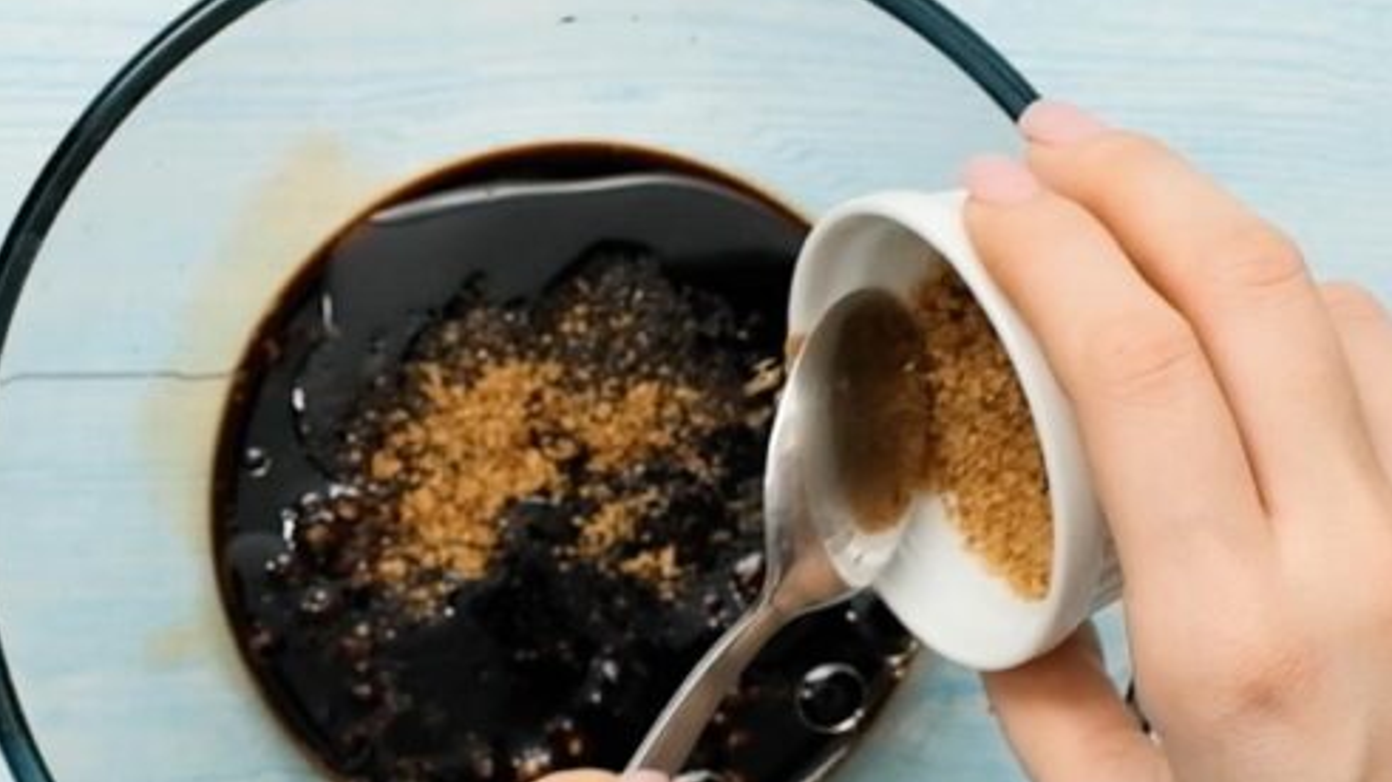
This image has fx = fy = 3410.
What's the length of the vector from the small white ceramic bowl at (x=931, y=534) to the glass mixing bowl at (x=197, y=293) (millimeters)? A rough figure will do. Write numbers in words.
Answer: One hundred forty millimetres
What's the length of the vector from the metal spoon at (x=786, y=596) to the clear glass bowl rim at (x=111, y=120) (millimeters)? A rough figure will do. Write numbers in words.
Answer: One hundred twenty-eight millimetres
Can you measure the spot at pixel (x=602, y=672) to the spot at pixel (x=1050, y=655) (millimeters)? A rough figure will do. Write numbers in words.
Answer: Ninety-five millimetres
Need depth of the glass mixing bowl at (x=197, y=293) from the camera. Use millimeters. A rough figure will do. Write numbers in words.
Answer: Five hundred sixty-four millimetres
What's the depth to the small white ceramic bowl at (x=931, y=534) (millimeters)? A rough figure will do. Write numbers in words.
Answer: Four hundred ninety-four millimetres
